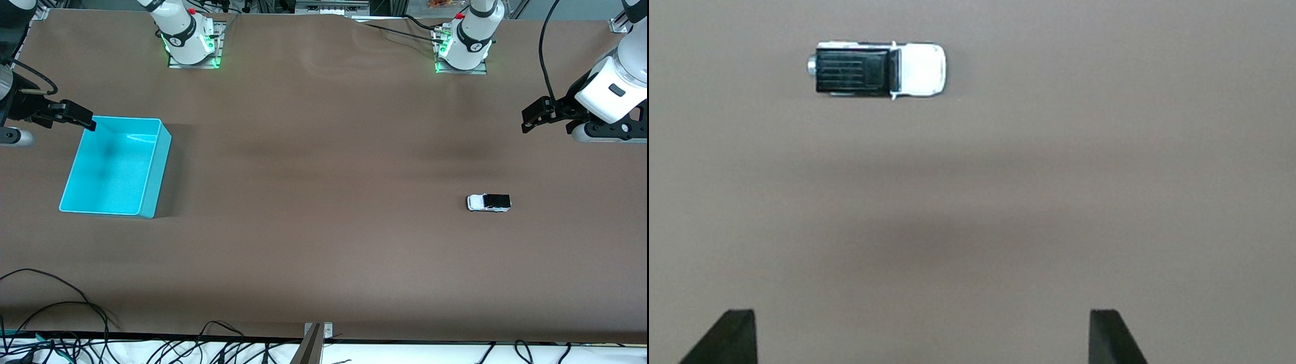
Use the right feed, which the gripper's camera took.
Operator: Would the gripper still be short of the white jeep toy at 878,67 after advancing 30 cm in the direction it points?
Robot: Yes
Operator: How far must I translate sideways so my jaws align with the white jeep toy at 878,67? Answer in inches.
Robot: 2.7 in to the left
